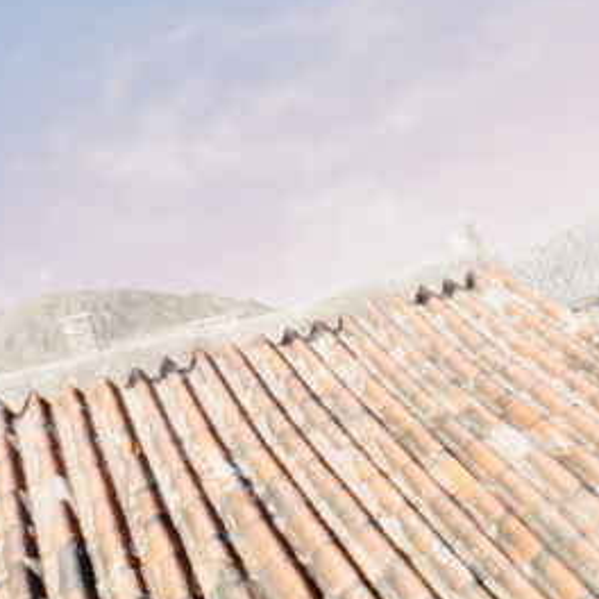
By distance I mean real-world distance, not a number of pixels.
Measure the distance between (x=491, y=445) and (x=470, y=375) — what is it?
516 mm

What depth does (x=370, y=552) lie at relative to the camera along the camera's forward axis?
2912 millimetres

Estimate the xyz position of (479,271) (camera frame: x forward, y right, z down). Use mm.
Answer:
(4823, 1165, -162)

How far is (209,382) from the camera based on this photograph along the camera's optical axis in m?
3.91

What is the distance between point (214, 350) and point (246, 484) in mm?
1110

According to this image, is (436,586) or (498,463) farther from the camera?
(498,463)

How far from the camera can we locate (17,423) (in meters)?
3.71

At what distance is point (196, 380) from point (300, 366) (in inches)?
23.1

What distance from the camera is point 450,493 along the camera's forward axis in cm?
319

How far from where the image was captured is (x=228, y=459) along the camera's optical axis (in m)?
3.37

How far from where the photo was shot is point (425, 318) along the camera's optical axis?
437 cm

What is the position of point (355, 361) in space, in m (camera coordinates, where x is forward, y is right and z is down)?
(3.99, 0.29, 0.36)

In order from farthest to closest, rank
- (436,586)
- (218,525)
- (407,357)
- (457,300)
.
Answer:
(457,300)
(407,357)
(218,525)
(436,586)

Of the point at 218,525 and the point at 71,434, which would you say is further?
the point at 71,434

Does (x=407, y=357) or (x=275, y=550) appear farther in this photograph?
(x=407, y=357)

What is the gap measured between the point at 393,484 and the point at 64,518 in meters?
1.44

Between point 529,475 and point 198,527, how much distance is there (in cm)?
147

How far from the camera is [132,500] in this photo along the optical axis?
10.6 ft

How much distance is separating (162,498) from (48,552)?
524 mm

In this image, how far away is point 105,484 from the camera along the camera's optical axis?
3257 mm

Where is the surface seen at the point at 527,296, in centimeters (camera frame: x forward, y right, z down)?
(455, 139, 0)

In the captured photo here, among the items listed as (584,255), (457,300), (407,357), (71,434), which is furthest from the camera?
(584,255)

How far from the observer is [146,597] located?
2.75 metres
